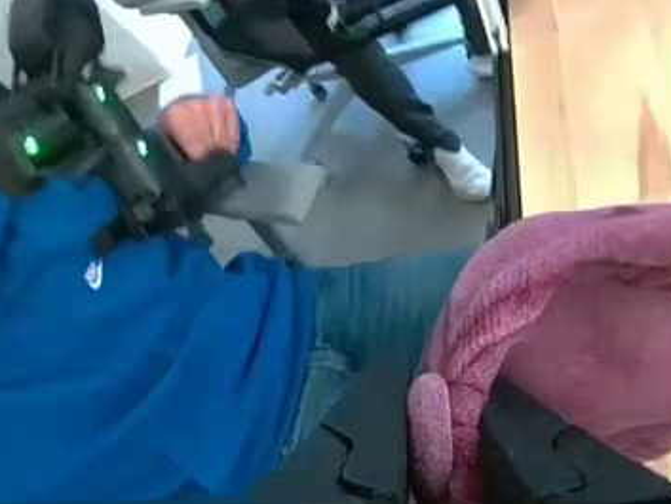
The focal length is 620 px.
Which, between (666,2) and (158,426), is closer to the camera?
(666,2)

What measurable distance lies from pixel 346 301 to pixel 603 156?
15.96 inches

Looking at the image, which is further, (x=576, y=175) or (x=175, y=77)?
(x=175, y=77)

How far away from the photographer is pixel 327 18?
32.81 inches

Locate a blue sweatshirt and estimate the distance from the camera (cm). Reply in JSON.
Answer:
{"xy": [40, 398], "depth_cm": 64.6}

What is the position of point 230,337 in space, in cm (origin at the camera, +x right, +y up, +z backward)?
(-12.9, -10.7, -77.8)

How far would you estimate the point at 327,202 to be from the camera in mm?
1996

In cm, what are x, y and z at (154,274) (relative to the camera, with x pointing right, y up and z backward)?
(-21.9, -2.8, -76.6)

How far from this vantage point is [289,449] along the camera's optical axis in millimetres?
766

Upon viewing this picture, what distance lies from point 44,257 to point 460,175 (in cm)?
113.6

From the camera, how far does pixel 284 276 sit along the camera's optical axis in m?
0.857

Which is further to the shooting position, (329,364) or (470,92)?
(470,92)

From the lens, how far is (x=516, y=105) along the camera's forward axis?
63.4 cm

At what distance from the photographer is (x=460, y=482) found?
80mm

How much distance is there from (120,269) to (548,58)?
538 millimetres

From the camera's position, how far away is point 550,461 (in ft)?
0.207

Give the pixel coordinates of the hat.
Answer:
[647,322]

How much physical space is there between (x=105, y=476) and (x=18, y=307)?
20.4 cm

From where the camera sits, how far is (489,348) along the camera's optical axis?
87 mm
